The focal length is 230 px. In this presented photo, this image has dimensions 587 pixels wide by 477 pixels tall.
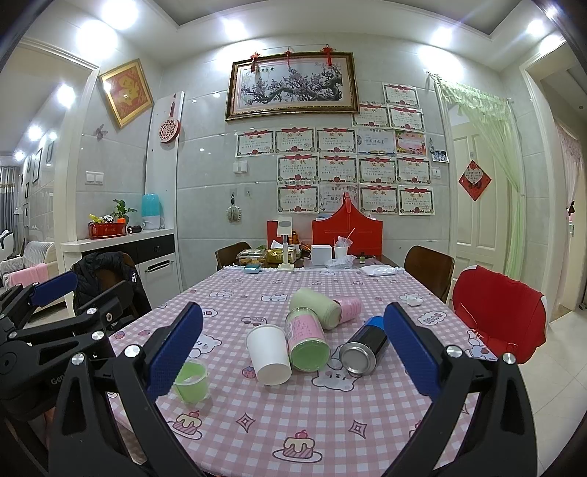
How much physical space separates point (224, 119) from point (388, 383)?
1752mm

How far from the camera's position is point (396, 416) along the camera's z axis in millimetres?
205

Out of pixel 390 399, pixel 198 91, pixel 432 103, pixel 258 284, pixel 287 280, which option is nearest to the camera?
pixel 390 399

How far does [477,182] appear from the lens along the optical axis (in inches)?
64.10

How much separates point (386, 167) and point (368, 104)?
47.3 centimetres

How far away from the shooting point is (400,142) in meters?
1.312

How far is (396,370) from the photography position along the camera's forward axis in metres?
0.303

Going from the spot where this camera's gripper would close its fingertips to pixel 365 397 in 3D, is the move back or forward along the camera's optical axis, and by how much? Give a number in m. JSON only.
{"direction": "forward", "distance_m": 0.125}

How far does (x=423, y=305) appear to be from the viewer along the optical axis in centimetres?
53.4

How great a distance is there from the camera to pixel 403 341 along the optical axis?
0.281ft

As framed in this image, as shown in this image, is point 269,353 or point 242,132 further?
point 242,132

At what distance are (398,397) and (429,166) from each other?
151.5cm

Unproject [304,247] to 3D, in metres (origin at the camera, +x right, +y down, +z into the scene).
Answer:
(0.073, 0.043, 1.374)

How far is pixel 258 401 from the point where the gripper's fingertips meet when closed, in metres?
0.234

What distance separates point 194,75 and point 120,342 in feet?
6.689

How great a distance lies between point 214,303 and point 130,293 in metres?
0.513

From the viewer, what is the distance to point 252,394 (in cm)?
27.1

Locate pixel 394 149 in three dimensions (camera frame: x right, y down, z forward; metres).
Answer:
(0.686, -0.607, 1.325)

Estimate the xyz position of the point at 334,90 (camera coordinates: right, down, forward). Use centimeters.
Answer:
(29.1, -103.8, 131.3)

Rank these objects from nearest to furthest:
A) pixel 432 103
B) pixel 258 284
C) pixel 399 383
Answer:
pixel 399 383, pixel 258 284, pixel 432 103

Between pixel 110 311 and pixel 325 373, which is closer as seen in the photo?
pixel 110 311

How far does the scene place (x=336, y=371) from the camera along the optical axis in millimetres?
323

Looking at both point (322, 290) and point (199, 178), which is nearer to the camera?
point (322, 290)

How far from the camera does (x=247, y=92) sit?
4.588 feet

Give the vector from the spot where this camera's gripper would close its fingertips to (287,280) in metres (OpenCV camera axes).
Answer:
(-0.019, 0.114, 0.717)

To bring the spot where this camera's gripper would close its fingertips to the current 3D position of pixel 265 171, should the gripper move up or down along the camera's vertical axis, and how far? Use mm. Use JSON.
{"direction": "up", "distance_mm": 498}

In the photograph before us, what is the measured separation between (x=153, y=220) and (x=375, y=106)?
181.0 cm
